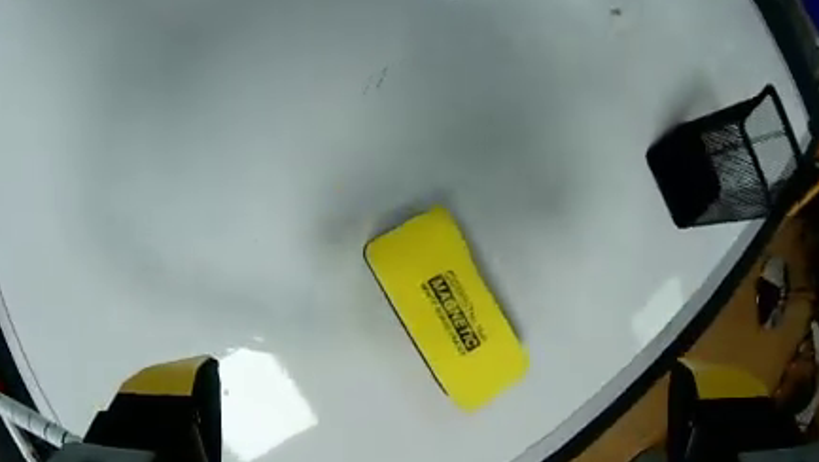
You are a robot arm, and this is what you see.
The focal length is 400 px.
The breadth of the yellow eraser near (424, 269) is about 47 millimeters.
The picture puts the yellow eraser near (424, 269) at a depth of 202 millimeters.
